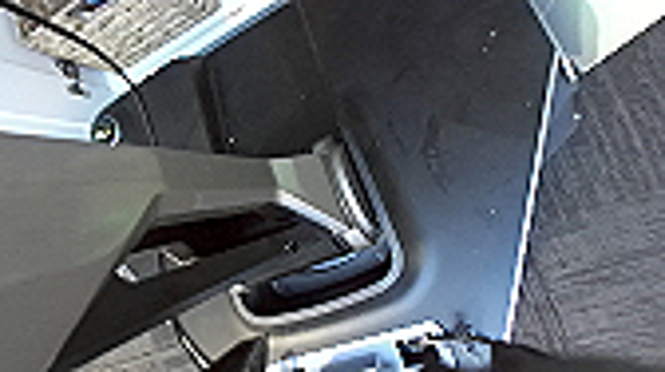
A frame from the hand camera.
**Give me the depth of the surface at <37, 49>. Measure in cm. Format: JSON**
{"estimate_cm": 64.7}

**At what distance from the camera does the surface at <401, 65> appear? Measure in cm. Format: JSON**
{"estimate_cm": 40.5}

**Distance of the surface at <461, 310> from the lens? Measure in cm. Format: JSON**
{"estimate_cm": 36.2}

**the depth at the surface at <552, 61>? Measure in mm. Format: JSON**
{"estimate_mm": 350}

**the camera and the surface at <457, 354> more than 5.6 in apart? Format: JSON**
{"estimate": true}

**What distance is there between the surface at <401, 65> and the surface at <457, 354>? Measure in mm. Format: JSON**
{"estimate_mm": 324}

